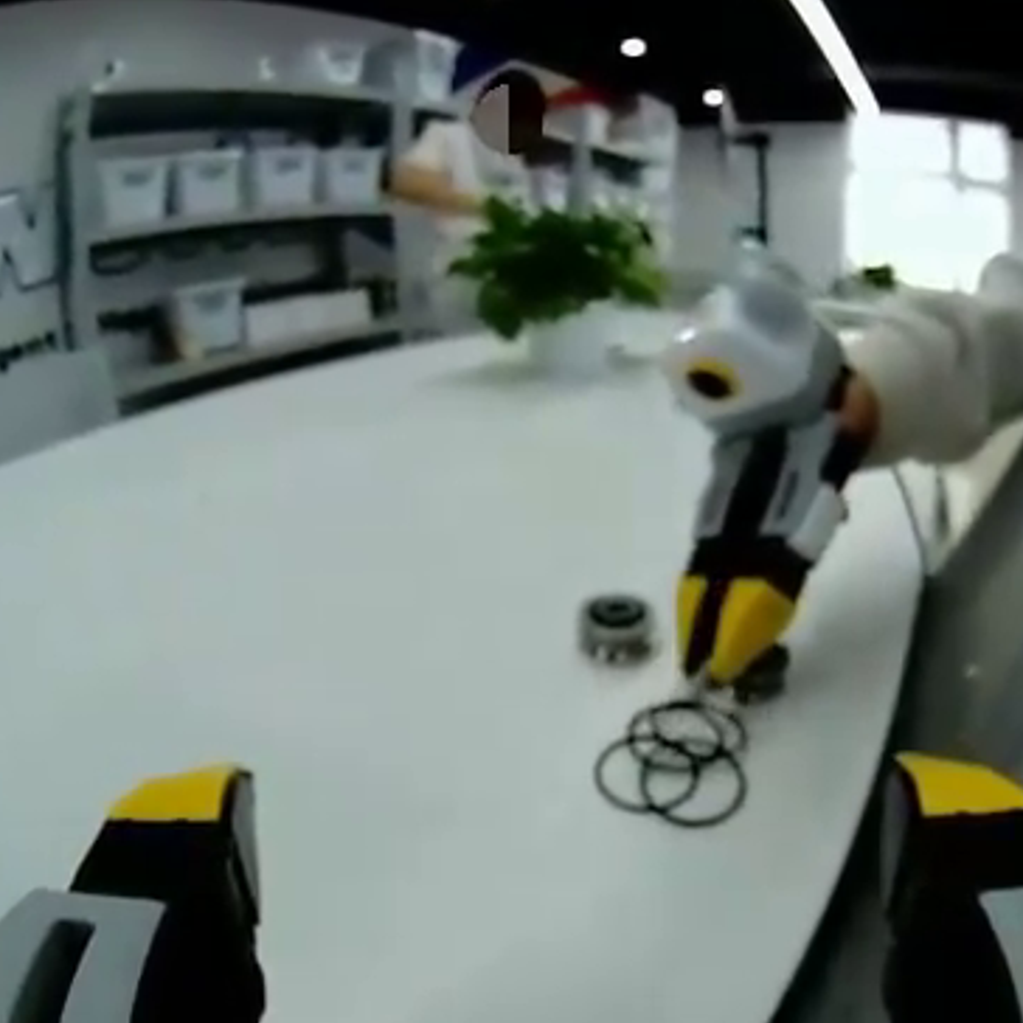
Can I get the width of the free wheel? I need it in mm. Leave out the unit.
38
